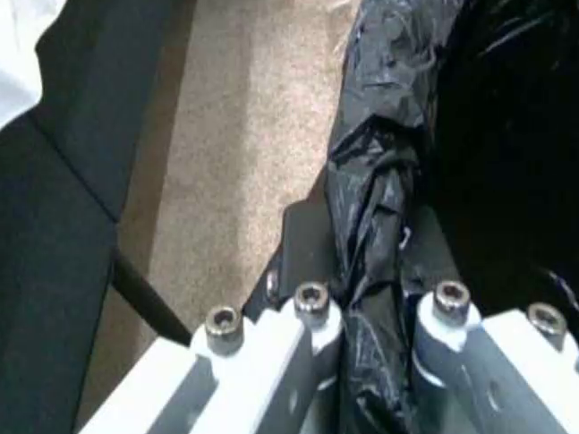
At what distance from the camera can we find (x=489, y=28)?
0.511ft

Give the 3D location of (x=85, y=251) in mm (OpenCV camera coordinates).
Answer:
(-165, 21, 366)

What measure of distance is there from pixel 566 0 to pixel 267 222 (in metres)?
0.487

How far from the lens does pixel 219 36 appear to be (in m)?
0.934

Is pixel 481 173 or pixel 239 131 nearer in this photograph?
pixel 481 173

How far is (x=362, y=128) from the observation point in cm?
11.0

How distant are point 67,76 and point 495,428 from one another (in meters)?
0.388

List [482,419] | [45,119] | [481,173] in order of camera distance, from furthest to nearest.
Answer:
[45,119] → [481,173] → [482,419]

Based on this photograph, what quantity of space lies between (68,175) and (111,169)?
60 mm

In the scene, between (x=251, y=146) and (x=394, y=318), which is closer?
(x=394, y=318)

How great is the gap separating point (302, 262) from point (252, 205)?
549mm

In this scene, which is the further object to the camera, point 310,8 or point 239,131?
point 310,8

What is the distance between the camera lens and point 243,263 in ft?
1.975

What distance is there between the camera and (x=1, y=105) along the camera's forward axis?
249mm

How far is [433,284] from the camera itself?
0.312 ft

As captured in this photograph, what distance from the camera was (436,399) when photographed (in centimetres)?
9.0

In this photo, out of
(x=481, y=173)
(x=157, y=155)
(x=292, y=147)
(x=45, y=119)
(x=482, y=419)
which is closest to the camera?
(x=482, y=419)

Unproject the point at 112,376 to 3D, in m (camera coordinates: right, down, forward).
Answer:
(-0.232, 0.157, 0.595)

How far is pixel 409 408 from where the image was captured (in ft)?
0.283

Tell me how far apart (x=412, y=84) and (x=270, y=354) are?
0.068 m

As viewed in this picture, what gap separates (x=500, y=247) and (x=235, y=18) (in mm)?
834

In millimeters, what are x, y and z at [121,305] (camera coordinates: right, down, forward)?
(-241, 96, 648)

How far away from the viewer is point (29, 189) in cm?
31.8
